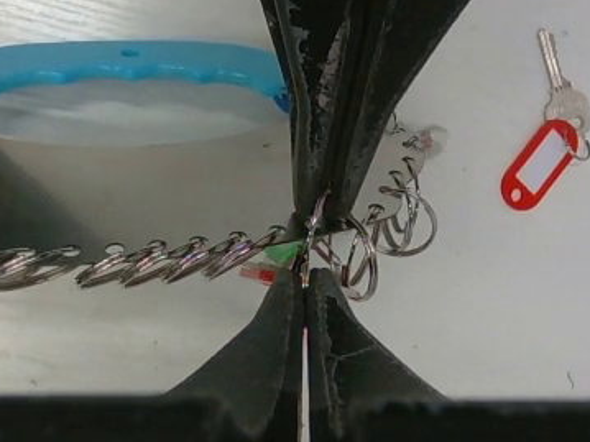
what depth is the red tag at pixel (551, 148) at
Reply in plain English. Along the camera's viewing axis, the red tag at pixel (551, 148) is 11.7 inches out.
How far is the red tag at pixel (551, 148) away from the key at pixel (569, 105)? Reply in plain English. The real-world distance between the red tag at pixel (551, 148) and the key at pixel (569, 105) is approximately 0.9 inches.
How long would the red tag at pixel (551, 148) be if I held it up to a ruler? Reply in plain English. A ruler laid along the red tag at pixel (551, 148) would read about 1.9 inches.
